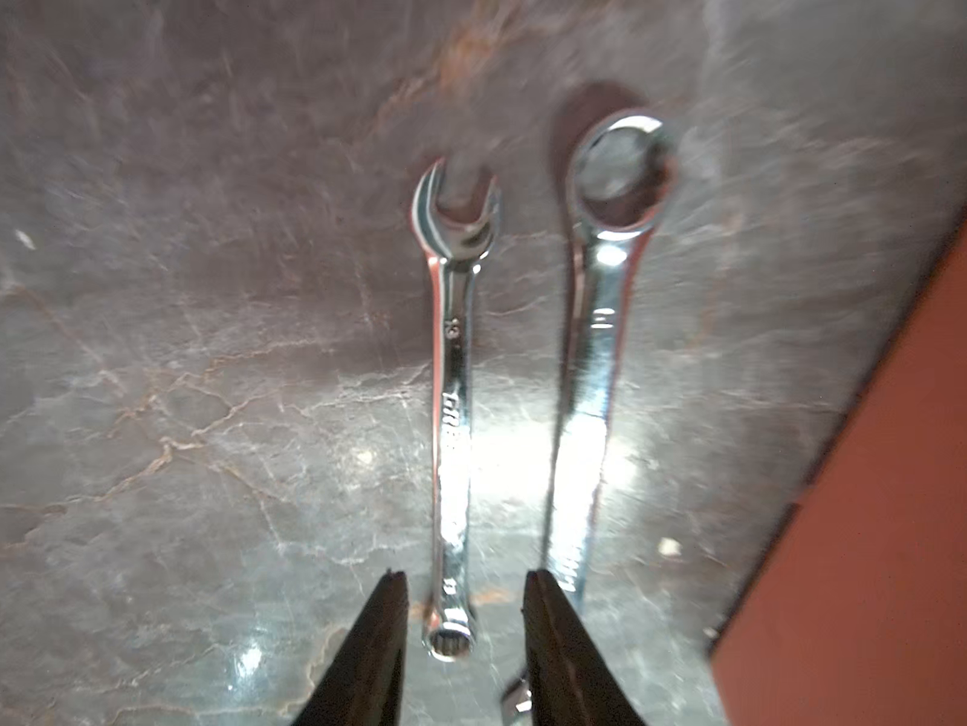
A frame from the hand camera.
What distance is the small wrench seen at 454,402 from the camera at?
Approx. 134 millimeters.
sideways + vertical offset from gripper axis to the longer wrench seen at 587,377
Right: 38 millimeters, up: 25 millimeters.
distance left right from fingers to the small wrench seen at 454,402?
Left: 4 millimeters.
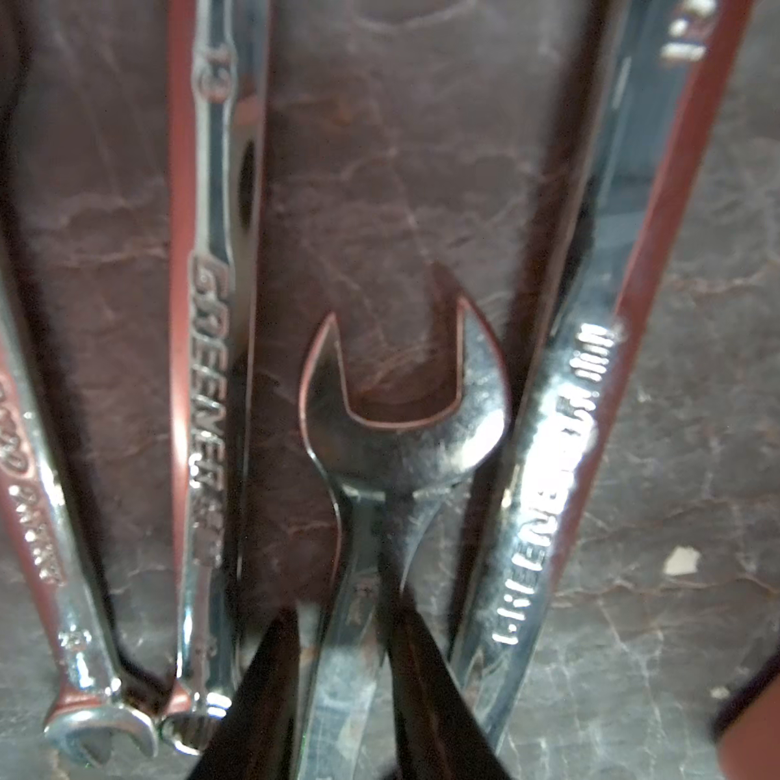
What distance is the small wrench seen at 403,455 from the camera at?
Approx. 72 millimeters.
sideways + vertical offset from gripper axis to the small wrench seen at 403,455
Right: 9 millimeters, up: 46 millimeters.
